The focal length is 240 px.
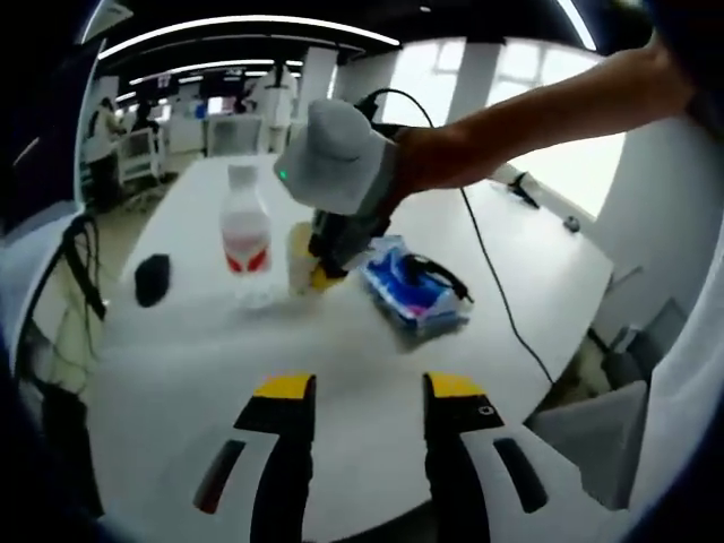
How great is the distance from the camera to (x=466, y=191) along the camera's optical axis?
1.043m

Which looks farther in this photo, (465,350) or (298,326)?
(465,350)

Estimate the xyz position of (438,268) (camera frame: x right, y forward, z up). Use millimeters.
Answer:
(118, 402, 3)

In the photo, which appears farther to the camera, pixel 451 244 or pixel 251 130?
pixel 251 130

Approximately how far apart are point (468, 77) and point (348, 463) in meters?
3.872

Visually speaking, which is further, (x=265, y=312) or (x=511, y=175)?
(x=511, y=175)

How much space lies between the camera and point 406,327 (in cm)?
30.8

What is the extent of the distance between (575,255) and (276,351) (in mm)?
1192

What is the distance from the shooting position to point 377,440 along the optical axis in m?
0.185

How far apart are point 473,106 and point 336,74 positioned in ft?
13.866

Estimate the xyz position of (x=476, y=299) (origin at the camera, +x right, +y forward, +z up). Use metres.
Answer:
(0.187, 0.388, -0.050)

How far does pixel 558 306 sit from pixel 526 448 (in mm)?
548

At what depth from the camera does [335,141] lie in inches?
4.81

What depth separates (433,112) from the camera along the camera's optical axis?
122.67 inches

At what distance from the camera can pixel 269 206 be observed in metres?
0.505

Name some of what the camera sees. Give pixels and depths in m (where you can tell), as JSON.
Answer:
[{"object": "cream paper cup", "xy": [299, 259], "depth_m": 0.255}, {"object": "clear water bottle", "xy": [247, 240]}, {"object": "black cable", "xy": [488, 260]}, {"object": "white table", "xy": [351, 351], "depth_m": 0.263}, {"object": "blue packet", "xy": [413, 292], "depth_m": 0.329}]

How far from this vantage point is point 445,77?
8.855 ft

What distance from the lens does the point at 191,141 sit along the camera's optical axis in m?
3.158
